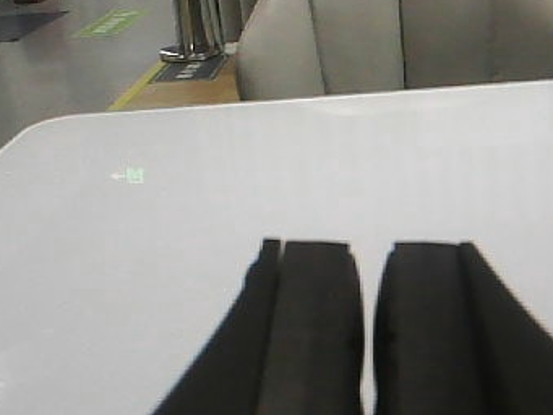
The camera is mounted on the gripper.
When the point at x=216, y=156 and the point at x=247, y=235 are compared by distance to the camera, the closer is the point at x=247, y=235.
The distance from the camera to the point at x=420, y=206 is 61 centimeters.
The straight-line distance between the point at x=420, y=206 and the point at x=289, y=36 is 52 centimeters.
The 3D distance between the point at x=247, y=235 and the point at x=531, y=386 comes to 52 centimeters.
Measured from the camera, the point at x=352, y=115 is 81 centimeters away.
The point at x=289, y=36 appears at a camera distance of 106 centimeters.
